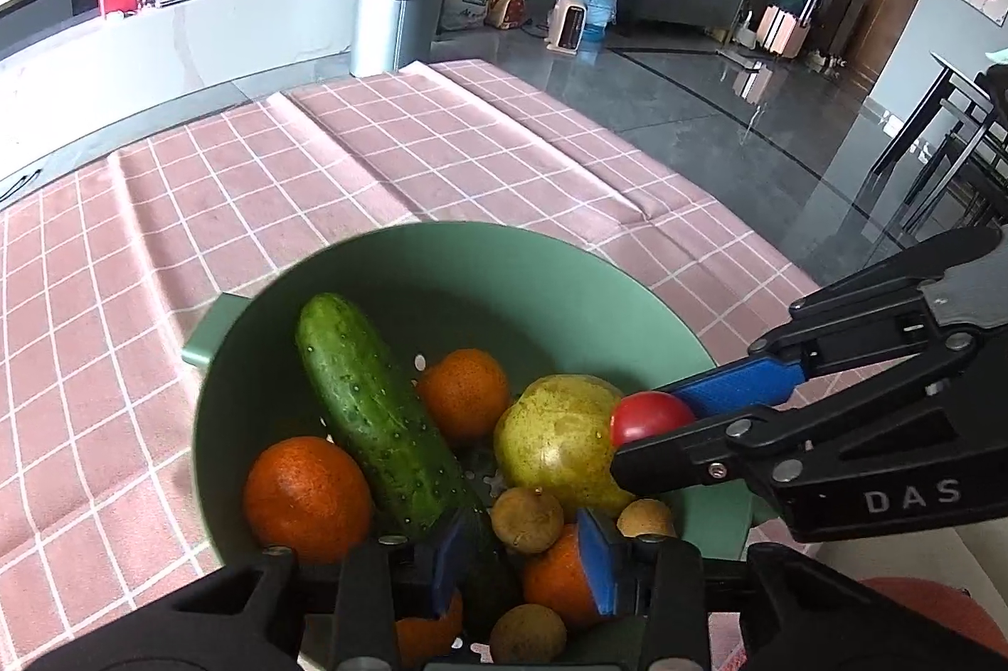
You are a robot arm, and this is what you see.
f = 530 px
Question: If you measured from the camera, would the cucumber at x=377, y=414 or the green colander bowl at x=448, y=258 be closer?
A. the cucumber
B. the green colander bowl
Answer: A

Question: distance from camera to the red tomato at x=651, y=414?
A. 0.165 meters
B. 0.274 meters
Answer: A

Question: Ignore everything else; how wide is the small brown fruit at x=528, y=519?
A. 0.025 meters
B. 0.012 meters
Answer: A

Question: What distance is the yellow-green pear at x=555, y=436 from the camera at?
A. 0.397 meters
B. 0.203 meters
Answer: B

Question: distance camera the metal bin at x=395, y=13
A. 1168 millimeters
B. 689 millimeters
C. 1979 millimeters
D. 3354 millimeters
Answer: A

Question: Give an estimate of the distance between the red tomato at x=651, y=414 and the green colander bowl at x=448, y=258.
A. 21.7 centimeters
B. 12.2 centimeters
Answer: B

